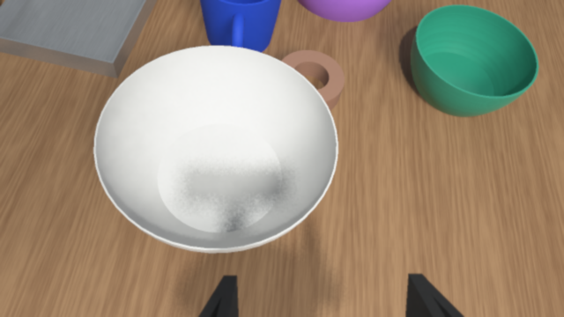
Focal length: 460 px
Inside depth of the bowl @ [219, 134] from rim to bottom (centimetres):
6cm
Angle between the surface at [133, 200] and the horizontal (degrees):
58 degrees
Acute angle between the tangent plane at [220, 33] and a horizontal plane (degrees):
84 degrees
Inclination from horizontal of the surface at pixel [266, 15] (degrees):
85 degrees
